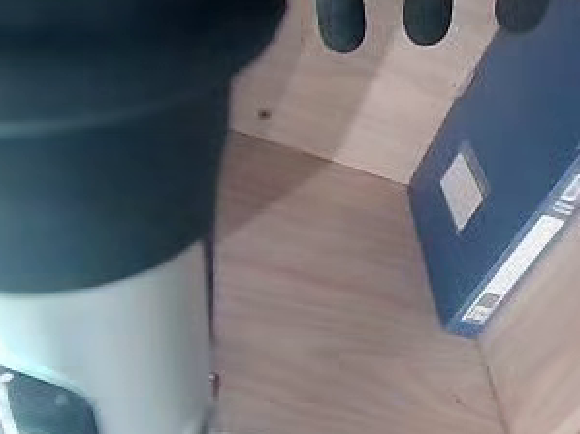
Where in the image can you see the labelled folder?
[547, 171]

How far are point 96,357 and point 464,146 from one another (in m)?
0.46

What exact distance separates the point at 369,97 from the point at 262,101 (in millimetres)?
97

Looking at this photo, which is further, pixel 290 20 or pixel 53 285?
pixel 290 20

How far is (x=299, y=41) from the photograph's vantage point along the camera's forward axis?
20.95 inches

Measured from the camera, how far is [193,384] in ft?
0.27

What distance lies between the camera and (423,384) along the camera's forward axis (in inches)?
16.62

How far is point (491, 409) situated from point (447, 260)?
11.4cm

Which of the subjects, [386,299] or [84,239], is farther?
[386,299]

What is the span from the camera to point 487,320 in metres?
0.45

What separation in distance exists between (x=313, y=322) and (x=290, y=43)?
0.824 ft

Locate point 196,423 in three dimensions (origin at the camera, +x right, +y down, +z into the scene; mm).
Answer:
(-13, 29, 85)

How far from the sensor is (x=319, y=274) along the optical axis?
1.484 ft

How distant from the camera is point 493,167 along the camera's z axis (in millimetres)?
454

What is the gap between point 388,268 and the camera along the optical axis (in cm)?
48.4

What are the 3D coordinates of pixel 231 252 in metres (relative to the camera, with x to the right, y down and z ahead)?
(-0.042, 0.026, 0.437)

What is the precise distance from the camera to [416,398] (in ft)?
1.36
